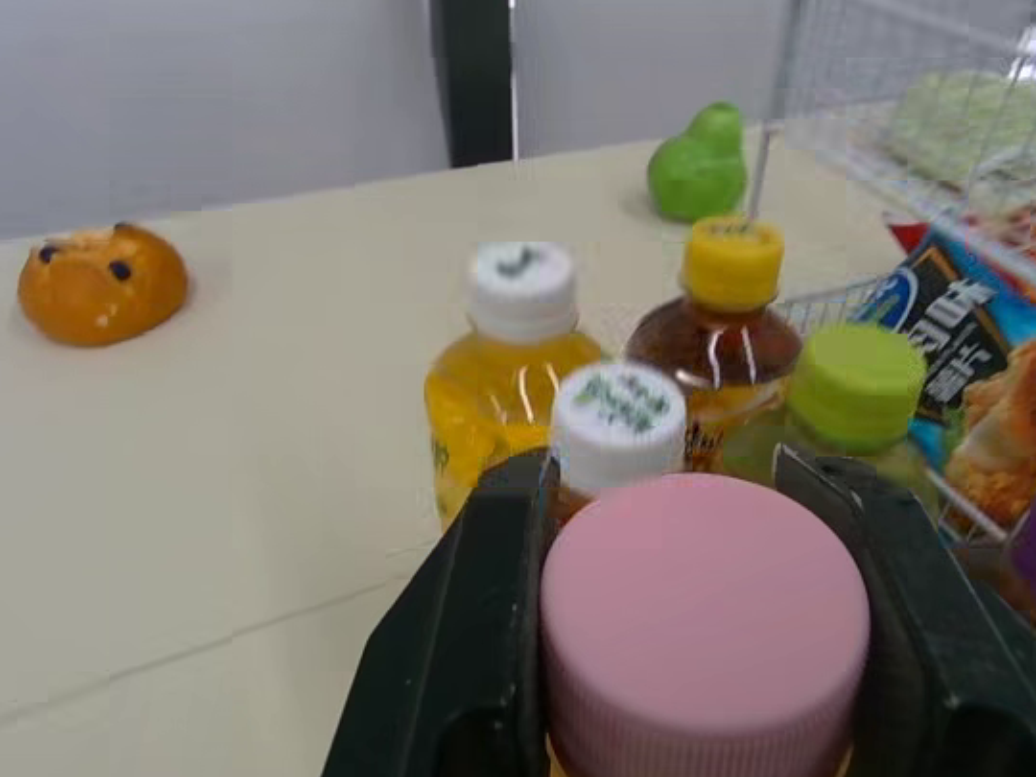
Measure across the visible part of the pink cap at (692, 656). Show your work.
Actual span ≈ 2.8 cm
Endpoints: (545, 656), (864, 656)
Apparent span = 864 − 545 = 319 px
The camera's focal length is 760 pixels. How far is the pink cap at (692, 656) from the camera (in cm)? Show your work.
Distance from the camera = focal length × actual span / apparent span = 760 × 2.8 / 319 = 6.7 cm
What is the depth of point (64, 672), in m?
0.273
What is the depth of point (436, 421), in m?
0.229
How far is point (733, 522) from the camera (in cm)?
7.7
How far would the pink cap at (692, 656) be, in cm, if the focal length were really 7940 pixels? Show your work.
Distance from the camera = focal length × actual span / apparent span = 7940 × 2.8 / 319 = 69.7 cm
